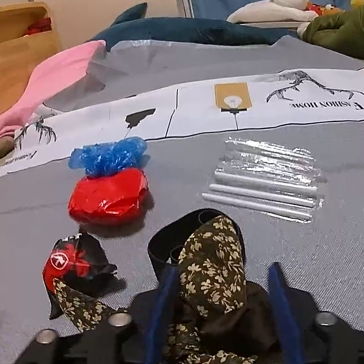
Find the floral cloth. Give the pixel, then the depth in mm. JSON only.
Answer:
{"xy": [211, 290], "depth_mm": 106}

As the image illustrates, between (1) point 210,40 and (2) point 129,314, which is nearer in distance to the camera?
(2) point 129,314

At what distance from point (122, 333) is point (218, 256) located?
6.6 centimetres

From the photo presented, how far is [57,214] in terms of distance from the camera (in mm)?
252

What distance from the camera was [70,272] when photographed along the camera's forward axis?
15.4 centimetres

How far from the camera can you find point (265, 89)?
43.4 cm

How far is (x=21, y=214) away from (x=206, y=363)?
0.29m

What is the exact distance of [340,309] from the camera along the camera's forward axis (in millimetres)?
106

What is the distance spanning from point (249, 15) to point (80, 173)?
137.1cm

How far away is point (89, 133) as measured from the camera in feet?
1.43

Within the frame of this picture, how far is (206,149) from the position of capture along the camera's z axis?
0.945 ft

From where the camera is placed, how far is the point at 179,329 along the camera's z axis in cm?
9.7

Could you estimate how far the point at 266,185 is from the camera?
0.686ft

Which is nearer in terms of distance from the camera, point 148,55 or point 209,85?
point 209,85

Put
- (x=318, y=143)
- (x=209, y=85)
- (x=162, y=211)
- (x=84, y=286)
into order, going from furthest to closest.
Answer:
1. (x=209, y=85)
2. (x=318, y=143)
3. (x=162, y=211)
4. (x=84, y=286)

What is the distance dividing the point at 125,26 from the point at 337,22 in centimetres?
87.2

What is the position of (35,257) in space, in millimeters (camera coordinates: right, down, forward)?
(-138, 64, 204)

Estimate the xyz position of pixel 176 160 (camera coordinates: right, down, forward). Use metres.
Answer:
(-0.006, -0.023, 0.280)
